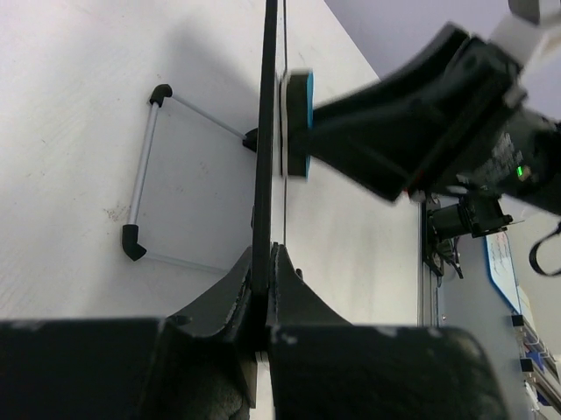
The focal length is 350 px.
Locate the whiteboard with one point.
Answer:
(266,131)

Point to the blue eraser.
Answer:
[295,122]

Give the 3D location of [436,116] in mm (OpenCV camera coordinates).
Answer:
(90, -55, 195)

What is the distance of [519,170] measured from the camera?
0.216 m

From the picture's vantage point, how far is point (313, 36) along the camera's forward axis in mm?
576

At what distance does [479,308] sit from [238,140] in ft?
2.238

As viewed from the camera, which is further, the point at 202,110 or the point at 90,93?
the point at 202,110

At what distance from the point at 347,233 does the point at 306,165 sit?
23.2 centimetres

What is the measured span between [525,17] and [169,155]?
0.853 ft

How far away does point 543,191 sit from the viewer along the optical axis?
223 mm

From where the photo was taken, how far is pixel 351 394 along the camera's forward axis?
0.030m

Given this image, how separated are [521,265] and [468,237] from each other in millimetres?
509

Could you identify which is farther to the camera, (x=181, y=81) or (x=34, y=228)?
(x=181, y=81)

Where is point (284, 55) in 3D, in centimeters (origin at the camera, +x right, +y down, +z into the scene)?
(0.8, -22.4, 48.4)

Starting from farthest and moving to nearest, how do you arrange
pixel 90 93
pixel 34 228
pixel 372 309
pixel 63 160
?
1. pixel 372 309
2. pixel 90 93
3. pixel 63 160
4. pixel 34 228

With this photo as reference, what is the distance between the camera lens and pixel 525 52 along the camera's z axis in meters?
0.186

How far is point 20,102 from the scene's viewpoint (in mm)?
223

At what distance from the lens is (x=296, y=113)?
0.223 meters

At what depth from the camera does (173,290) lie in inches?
10.18
